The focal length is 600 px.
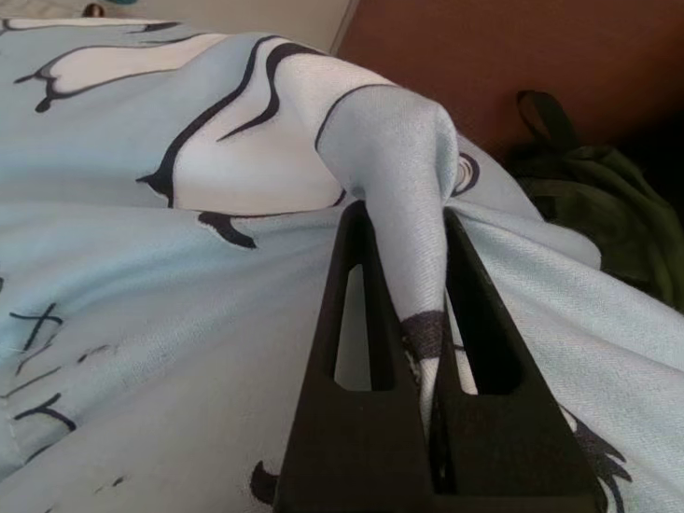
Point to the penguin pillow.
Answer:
(151, 270)

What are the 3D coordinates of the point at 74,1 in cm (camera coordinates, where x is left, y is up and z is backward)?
(31.7, 30.2, -70.3)

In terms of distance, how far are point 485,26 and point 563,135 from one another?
0.15 metres

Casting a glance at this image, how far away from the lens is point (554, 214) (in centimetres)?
64.1

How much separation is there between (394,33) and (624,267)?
1.146ft

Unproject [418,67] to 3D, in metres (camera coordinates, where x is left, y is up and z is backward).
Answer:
(-0.085, 0.213, -0.668)

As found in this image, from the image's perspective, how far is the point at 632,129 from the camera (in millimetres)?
678

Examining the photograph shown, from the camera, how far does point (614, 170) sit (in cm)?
62.4

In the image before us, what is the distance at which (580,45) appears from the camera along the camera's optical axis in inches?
23.43

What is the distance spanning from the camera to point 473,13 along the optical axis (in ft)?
1.95

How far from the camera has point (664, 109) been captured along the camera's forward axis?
0.65m

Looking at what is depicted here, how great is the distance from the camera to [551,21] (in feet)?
1.91

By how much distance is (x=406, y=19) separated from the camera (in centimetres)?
61.9
